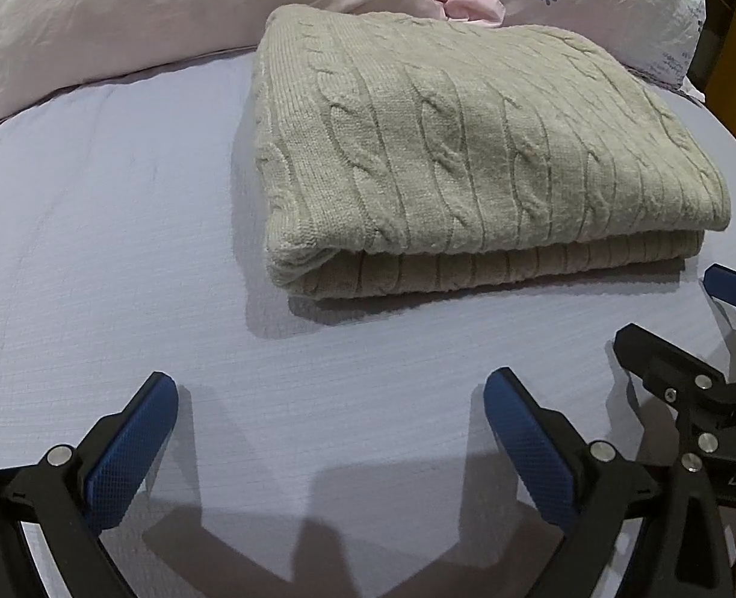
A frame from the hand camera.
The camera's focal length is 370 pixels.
(1) depth of the surface at (84, 14) relative to the surface at (406, 113), how much more
Measure in cm. Digits only.
Solution: 6.5
(2) Checking: how far is the surface at (313, 49) from my camera right now in cm? Digits only.
Solution: 11.2
(3) Compare the depth of the surface at (138, 23) and the surface at (354, 41); which is closer to the camera?
Solution: surface at (354, 41)
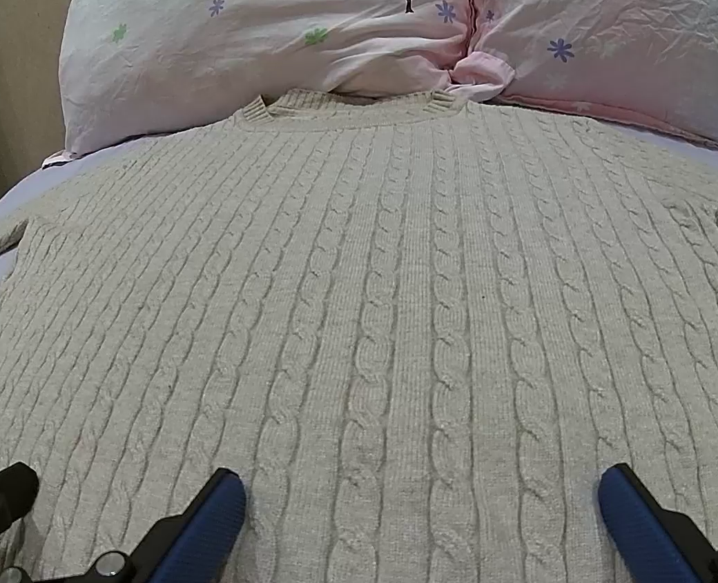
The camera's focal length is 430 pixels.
(4) Checking: how far is the surface at (644, 430) from my camera right now in cm? Digits only.
Solution: 11.7
(5) Compare the depth of the surface at (335, 123) and the surface at (90, 290); which is closer to the camera?
Solution: surface at (90, 290)
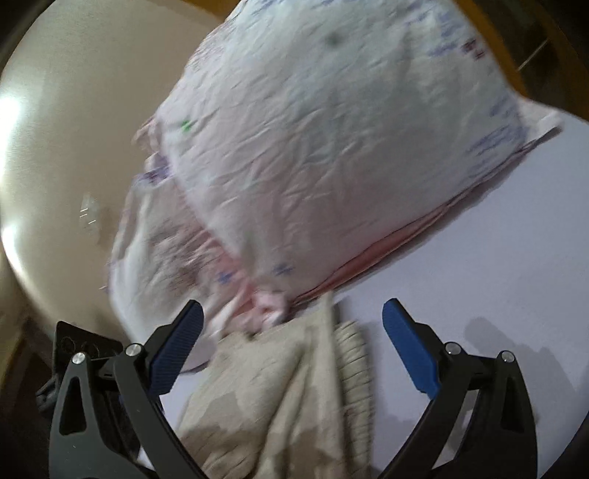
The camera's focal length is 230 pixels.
(6) Checking: how far is the surface at (315, 233) from my camera right now in cm? Digits only.
Solution: 26.2
(7) Compare the depth of the surface at (419, 193) and the surface at (239, 251); which is closer to the camera?
Solution: surface at (419, 193)
